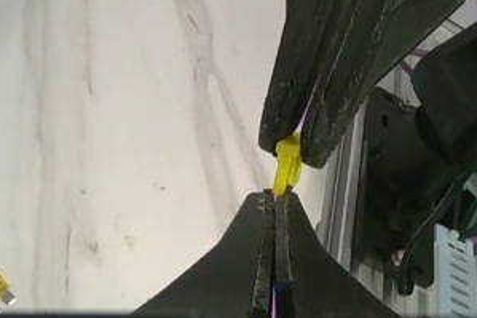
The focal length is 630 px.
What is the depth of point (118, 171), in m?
0.40
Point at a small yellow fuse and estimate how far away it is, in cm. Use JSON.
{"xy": [287, 163], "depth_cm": 14.2}
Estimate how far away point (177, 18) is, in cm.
51.7
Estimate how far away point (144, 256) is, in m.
0.37
